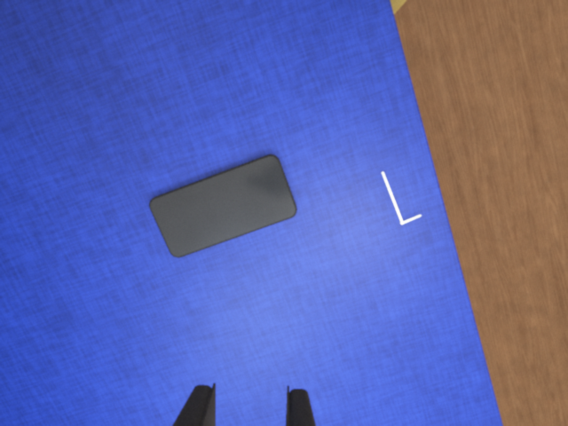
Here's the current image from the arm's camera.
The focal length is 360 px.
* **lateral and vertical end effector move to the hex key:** Right 12.2 cm, up 2.6 cm.
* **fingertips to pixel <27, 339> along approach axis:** 25.8 cm.
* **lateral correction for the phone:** Left 5.3 cm.
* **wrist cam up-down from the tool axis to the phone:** Up 2.4 cm.
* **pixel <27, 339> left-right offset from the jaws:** Left 28.4 cm.
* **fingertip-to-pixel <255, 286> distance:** 27.0 cm.
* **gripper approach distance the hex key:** 25.8 cm.
